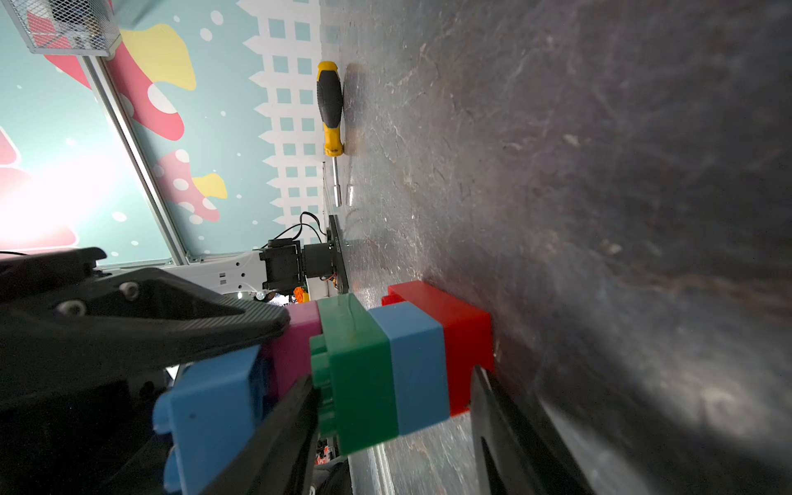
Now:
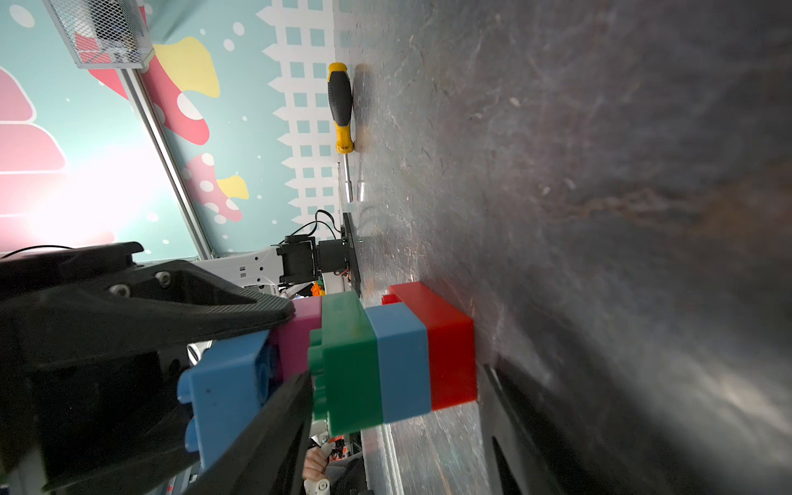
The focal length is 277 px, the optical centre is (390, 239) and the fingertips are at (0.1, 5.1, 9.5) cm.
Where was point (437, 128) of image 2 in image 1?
[456, 150]
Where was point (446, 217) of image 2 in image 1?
[464, 247]
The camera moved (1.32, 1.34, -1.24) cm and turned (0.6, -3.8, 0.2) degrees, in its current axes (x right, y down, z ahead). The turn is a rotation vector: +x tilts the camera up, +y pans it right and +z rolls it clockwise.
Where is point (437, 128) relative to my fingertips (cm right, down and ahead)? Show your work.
Match in image 1: (456, 150)
Lens distortion: small
With the camera's turn undone = (456, 150) rotated by (-0.6, 3.8, -0.2) degrees = (475, 151)
Shift in x = 475 − 437 = 38 px
Pixels from centre = 475 − 390 = 85 px
Depth = (focal length × move right − pixels from centre × move ahead) / shift = (277 × 1.32 − 85 × (-1.24)) / 38 = (365.64 − (-105.4)) / 38 = 471.04 / 38 = 12.4 cm
Right of the camera ≈ 2.1 cm
Down from the camera ≈ -4.6 cm
Offset = (right, down, depth) − fingertips = (2.1, -4.6, 12.4) − (0.1, 5.1, 9.5) = (2.0, -9.7, 2.9) cm
Would the fingertips close on that exact spot? no
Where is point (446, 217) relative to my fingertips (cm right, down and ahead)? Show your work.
Match in image 1: (464, 247)
Lens distortion: small
With the camera's turn undone = (464, 247) rotated by (-0.6, 3.8, -0.2) degrees = (484, 250)
Shift in x = 484 − 446 = 38 px
Pixels from centre = 484 − 390 = 94 px
Depth = (focal length × move right − pixels from centre × move ahead) / shift = (277 × 1.32 − 94 × (-1.24)) / 38 = (365.64 − (-116.56)) / 38 = 482.2 / 38 = 12.7 cm
Right of the camera = (x − centre x) × depth / focal length = (446 − 390) × 12.7 / 277 = 2.6 cm
Down from the camera = (y − centre y) × depth / focal length = (217 − 239) × 12.7 / 277 = -1.0 cm
Offset = (right, down, depth) − fingertips = (2.6, -1.0, 12.7) − (0.1, 5.1, 9.5) = (2.5, -6.1, 3.2) cm
Would the fingertips close on that exact spot? no
